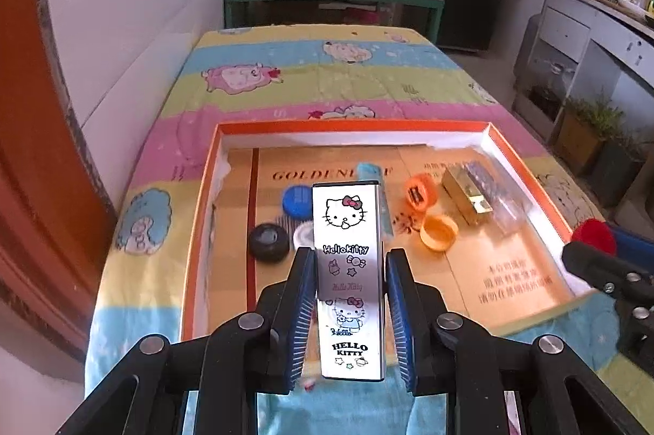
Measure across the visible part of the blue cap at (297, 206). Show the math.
Real span: about 2.8 cm
Endpoints: (297, 185), (297, 219)
Apparent span = 219 - 185 = 34 px
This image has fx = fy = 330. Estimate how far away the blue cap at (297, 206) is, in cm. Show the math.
Distance = focal length * real span / apparent span = 330 * 2.8 / 34 = 27.2 cm
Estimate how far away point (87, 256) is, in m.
0.211
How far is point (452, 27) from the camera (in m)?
2.133
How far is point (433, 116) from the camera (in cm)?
42.5
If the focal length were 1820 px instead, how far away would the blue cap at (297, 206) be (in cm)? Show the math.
Distance = focal length * real span / apparent span = 1820 * 2.8 / 34 = 149.9 cm
